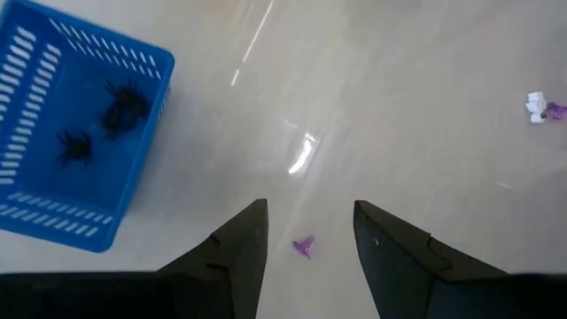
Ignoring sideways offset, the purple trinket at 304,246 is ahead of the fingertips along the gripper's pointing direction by 5.6 inches.
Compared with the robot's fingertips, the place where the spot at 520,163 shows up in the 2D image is higher.
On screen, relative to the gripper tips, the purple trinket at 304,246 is lower.
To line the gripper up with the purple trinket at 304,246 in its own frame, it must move 4.7 inches down.
